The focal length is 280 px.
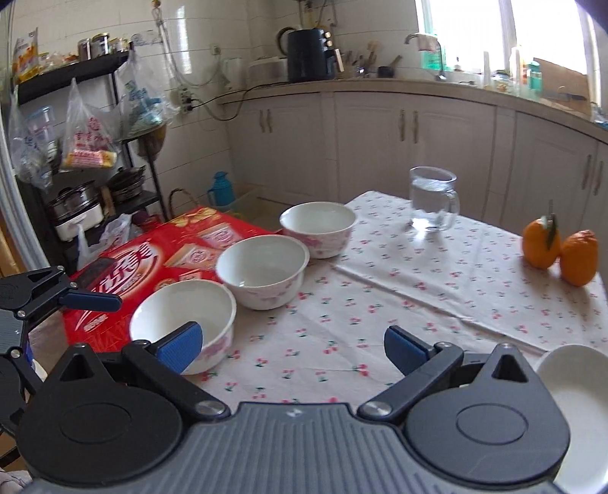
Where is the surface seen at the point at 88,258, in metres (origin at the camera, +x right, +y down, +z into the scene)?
(-0.802, -0.008, 0.887)

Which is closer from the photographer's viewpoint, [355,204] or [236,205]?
[355,204]

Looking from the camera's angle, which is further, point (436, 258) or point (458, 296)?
point (436, 258)

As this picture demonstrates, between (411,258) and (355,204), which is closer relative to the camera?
(411,258)

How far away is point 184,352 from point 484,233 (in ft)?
1.698

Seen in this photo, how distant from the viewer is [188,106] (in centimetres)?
141.7

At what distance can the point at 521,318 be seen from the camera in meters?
0.266

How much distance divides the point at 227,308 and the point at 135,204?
3.901 ft

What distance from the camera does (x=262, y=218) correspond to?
1824 millimetres

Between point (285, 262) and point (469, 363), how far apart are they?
0.967 feet

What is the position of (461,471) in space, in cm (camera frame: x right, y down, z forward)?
(2.9, 3.7, 3.3)

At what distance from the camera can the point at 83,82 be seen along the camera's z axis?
91.7cm

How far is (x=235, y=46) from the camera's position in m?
1.516

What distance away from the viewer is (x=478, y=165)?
2.986ft

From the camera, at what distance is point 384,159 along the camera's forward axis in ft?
3.891

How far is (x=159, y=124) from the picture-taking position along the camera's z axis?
97.8 cm

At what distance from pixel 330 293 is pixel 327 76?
1.300 m

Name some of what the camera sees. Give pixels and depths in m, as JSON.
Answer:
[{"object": "red carton", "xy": [182, 247], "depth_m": 0.525}]
